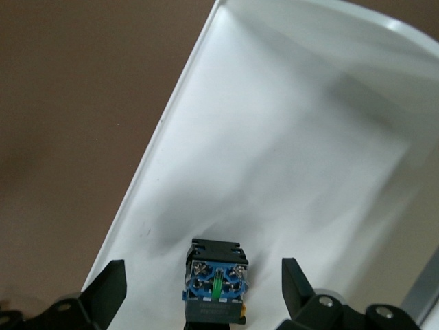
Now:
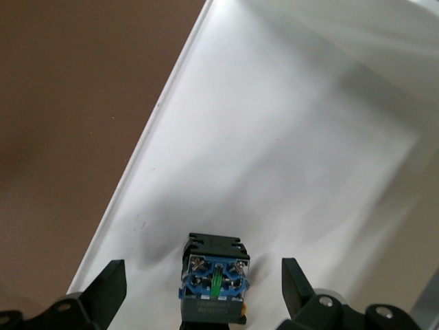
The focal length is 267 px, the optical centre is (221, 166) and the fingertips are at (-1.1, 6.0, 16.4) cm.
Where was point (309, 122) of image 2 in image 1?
[303, 129]
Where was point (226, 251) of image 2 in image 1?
[226, 256]
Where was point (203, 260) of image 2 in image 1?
[204, 265]
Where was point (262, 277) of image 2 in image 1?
[262, 277]
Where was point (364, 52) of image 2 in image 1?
[352, 67]
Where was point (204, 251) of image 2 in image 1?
[206, 256]
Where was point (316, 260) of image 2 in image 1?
[320, 248]
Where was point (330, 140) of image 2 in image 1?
[323, 145]
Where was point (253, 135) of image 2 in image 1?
[250, 145]
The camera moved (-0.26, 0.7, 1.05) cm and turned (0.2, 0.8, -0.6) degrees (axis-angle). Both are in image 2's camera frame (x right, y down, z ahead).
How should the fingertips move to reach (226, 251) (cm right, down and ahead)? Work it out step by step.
Same point in image 1: (226, 256)
Lens distortion: small
With the camera's turn undone = (226, 256) rotated by (-0.2, -0.8, 0.6) degrees = (221, 257)
Shift in y = 257 - 251 = 6 px, too small to triangulate
Depth by eye ≈ 14.9 cm
Right of the camera = (x - centre x) × depth / focal length = (226 - 221) × 14.9 / 267 = 0.3 cm
Down from the camera = (y - centre y) × depth / focal length = (251 - 166) × 14.9 / 267 = 4.7 cm
From the fingertips = (right, down, depth) - fingertips = (0.3, 4.7, 14.9) - (-1.1, 6.0, 16.4) = (1.4, -1.3, -1.5) cm
Between the fingers? maybe
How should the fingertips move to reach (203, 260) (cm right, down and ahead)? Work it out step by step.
Same point in image 1: (204, 265)
Lens distortion: small
With the camera's turn undone = (204, 265) rotated by (-0.2, -0.8, 0.6) degrees = (199, 266)
Shift in y = 266 - 260 = 6 px, too small to triangulate
Depth by eye ≈ 14.2 cm
Right of the camera = (x - centre x) × depth / focal length = (203 - 221) × 14.2 / 267 = -1.0 cm
Down from the camera = (y - centre y) × depth / focal length = (260 - 166) × 14.2 / 267 = 5.0 cm
From the fingertips = (right, down, depth) - fingertips = (-1.0, 5.0, 14.2) - (-1.1, 6.0, 16.4) = (0.1, -1.0, -2.2) cm
Between the fingers? maybe
